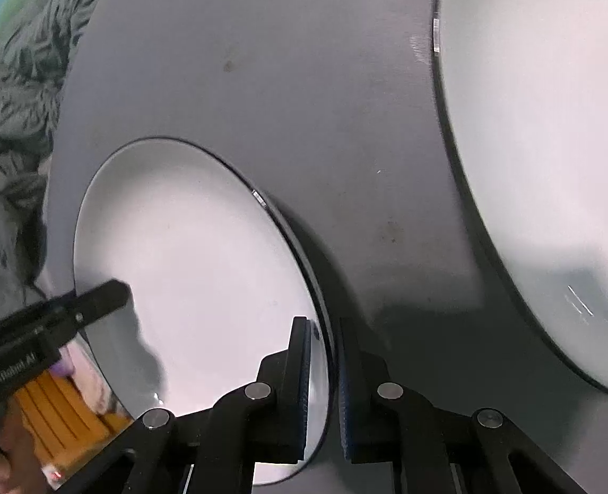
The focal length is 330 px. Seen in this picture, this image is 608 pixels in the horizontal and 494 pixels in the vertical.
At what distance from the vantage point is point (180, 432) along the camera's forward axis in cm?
6.5

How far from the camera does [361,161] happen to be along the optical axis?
114 mm

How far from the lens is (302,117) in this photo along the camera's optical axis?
121 mm

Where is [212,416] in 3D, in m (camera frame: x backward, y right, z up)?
(-0.065, -0.021, -0.038)

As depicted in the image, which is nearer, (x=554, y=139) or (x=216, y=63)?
(x=554, y=139)

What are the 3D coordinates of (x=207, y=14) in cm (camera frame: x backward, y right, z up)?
(-13.3, -5.2, 12.0)

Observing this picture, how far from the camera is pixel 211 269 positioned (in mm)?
145

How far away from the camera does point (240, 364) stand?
14.9cm

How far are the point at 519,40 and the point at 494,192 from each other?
0.05 meters

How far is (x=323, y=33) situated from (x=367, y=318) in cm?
11.4

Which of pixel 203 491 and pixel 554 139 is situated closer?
pixel 203 491

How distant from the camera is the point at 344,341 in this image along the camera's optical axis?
10.0cm

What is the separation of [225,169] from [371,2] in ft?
0.29

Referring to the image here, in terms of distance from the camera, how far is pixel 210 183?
13.0 centimetres

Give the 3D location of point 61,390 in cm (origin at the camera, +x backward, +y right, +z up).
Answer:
(-79.2, -81.9, -47.5)

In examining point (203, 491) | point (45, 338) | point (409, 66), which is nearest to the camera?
point (203, 491)

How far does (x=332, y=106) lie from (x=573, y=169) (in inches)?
3.45

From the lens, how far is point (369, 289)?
0.12 meters

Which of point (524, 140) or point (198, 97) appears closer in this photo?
point (524, 140)

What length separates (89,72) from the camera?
0.620 ft

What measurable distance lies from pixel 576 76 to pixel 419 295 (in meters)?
0.10

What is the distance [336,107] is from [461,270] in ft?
0.24

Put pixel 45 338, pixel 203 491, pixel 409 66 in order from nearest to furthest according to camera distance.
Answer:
pixel 203 491 → pixel 409 66 → pixel 45 338
